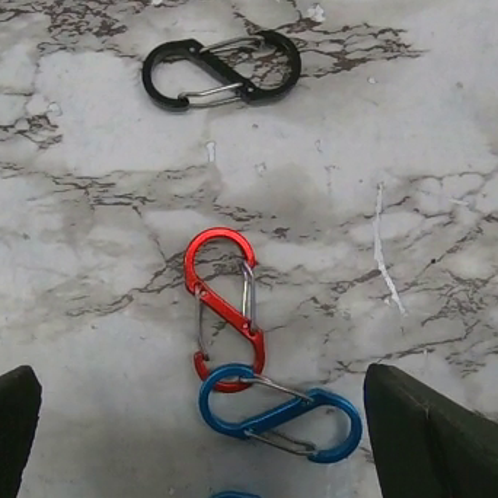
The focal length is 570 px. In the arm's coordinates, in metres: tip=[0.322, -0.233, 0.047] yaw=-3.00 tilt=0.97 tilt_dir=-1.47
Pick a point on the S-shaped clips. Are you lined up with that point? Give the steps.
S-shaped clips: at (275, 424)
Where the gripper would land, going straight down: (200, 376)
Gap right in the picture ≈ 0.023 m
Gap up in the picture ≈ -0.015 m
Picture right, in the arm's axes = (cos(yaw), sin(yaw)) = (cos(-3.00), sin(-3.00)) = (-0.990, -0.141)
Picture up, in the arm's axes = (-sin(yaw), cos(yaw)) = (0.141, -0.990)
Move = gap right × picture right + gap up × picture up = 0.023 × (-0.990, -0.141) + (-0.015) × (0.141, -0.990) = (-0.025, 0.012) m
Goal = tip + move = (0.322, -0.233) + (-0.025, 0.012) = (0.297, -0.221) m
Length of the move = √((-0.025)² + 0.012²) = 0.028 m
Lined up (within 0.02 m)? 0.028 ≥ 0.02, so no
